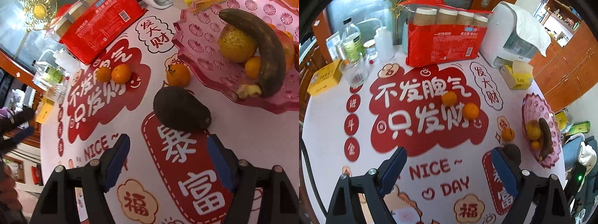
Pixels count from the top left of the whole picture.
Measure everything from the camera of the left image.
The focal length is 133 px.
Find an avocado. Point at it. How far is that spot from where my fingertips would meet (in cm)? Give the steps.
Where the fingertips would meet: at (169, 137), depth ≈ 12.9 cm
Avocado: at (181, 111), depth ≈ 16.1 cm
Forward = object depth − fingertip depth = 16.1 − 12.9 = 3.2 cm
Right of the fingertips ≈ 1.5 cm
Down from the fingertips ≈ -2.4 cm
Straight-line distance = √(forward² + right² + down²) = √(3.2² + 1.5² + (-2.4)²) = 4.3 cm
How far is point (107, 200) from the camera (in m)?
0.192
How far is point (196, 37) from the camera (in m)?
0.204
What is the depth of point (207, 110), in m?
0.166
